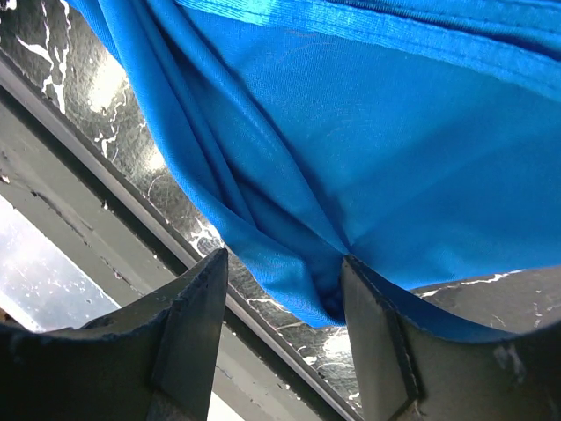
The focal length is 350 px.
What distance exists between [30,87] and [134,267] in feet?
0.463

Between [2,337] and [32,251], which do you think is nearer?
[2,337]

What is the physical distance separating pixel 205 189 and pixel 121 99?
0.271ft

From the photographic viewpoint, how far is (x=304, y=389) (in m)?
0.272

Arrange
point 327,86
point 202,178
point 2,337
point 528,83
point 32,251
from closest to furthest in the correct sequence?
1. point 2,337
2. point 528,83
3. point 327,86
4. point 202,178
5. point 32,251

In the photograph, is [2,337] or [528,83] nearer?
[2,337]

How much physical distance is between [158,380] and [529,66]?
0.387 feet

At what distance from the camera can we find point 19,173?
27.1cm

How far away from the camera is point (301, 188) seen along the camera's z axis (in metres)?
0.136

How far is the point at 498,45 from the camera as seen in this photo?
8.9 cm

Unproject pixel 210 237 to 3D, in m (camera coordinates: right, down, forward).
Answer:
(-0.042, 0.016, 0.209)

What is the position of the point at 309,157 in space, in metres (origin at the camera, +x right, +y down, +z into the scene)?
(0.011, -0.020, 0.132)

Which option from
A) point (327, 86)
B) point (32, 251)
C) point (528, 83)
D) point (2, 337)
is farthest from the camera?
point (32, 251)

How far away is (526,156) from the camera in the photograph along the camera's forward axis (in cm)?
10.4

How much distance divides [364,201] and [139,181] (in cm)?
14.2

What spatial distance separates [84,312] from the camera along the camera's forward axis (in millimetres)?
400

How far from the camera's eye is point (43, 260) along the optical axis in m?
0.363

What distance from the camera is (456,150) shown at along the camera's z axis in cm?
11.1

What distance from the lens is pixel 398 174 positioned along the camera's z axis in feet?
0.402

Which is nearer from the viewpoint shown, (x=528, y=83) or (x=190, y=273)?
(x=528, y=83)

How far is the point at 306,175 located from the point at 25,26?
0.169 meters

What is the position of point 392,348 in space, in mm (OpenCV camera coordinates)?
(25, 30, 75)

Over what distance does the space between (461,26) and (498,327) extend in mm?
126
